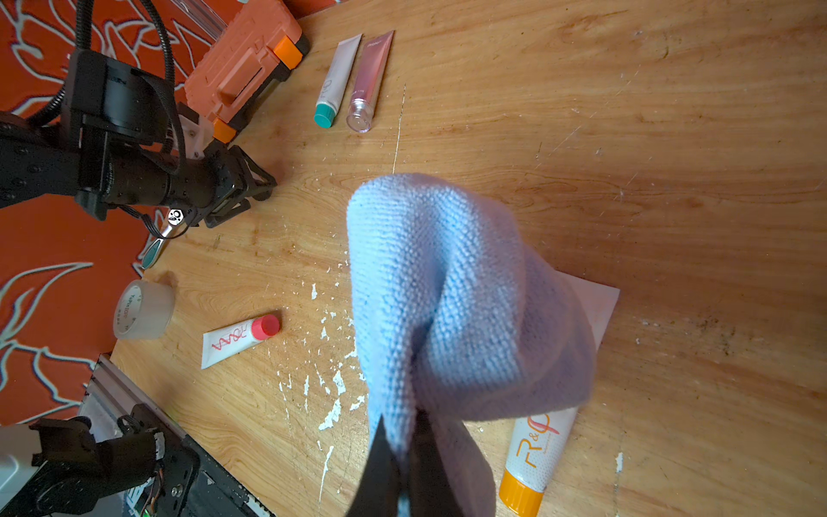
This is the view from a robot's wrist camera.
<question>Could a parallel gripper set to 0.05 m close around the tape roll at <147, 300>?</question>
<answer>No.</answer>
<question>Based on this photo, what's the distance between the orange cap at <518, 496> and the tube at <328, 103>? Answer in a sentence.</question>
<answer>It's about 0.472 m.</answer>
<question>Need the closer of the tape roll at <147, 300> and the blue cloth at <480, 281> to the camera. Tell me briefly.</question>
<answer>the blue cloth</answer>
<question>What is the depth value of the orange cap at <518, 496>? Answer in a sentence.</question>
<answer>It's about 0.204 m away.</answer>
